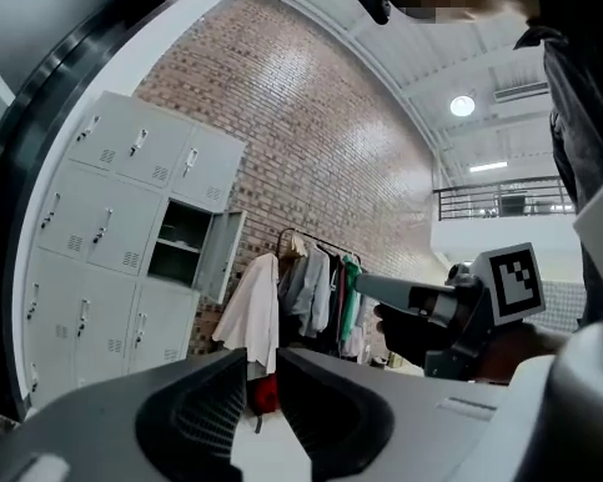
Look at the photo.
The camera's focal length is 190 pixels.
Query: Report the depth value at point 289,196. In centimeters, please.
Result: 170.1 cm
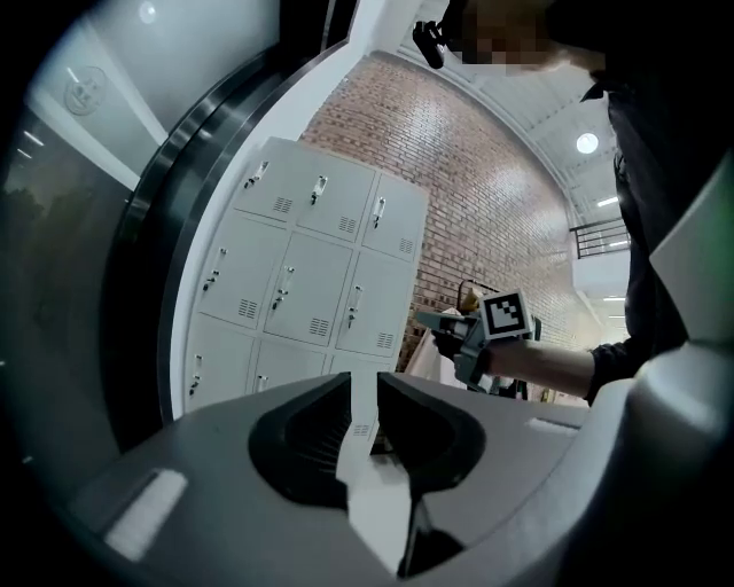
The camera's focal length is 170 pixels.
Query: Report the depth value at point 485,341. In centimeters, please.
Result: 21.7 cm
